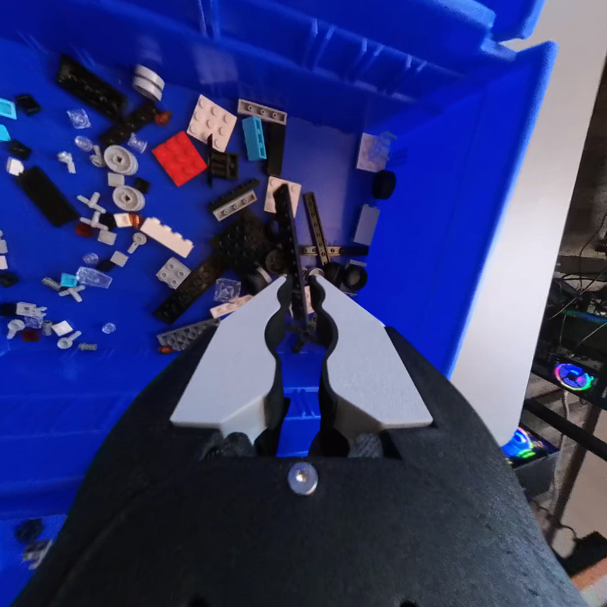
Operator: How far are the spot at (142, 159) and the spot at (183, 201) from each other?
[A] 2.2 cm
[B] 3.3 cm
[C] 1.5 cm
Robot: [B]
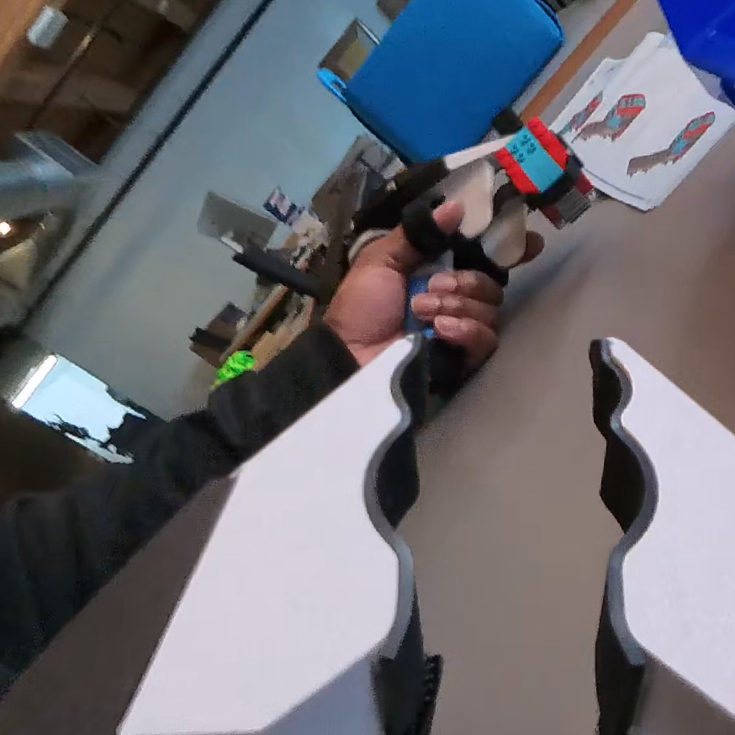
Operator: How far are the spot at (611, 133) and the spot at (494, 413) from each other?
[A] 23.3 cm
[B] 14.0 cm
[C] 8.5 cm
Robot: [A]
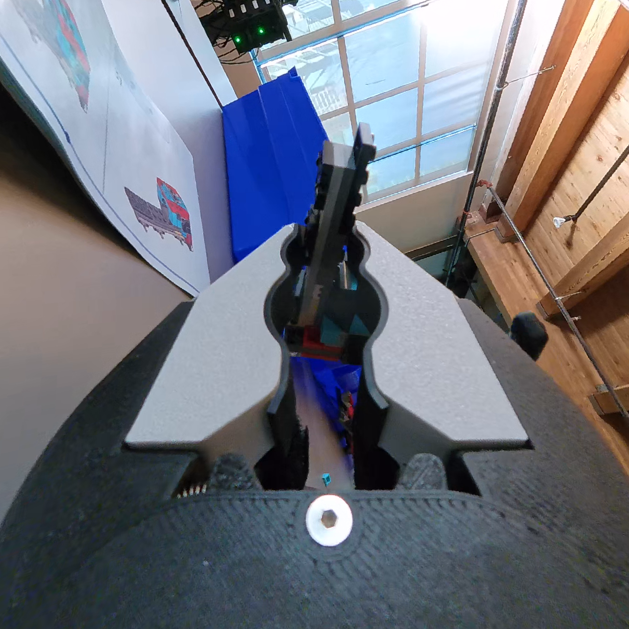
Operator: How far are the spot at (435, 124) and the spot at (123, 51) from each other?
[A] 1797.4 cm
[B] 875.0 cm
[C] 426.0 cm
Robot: [C]
